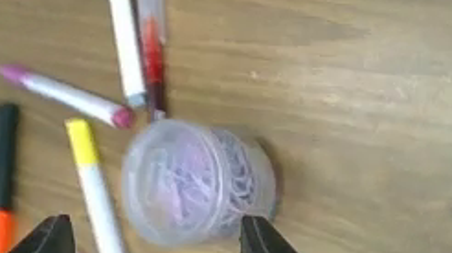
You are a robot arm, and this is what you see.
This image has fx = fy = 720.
### Is the pot at (195, 184) more than 150 millimetres in width?
Options: No | Yes
No

### distance from camera to the pot at (195, 184)?
Options: 329 millimetres | 105 millimetres | 186 millimetres | 583 millimetres
329 millimetres

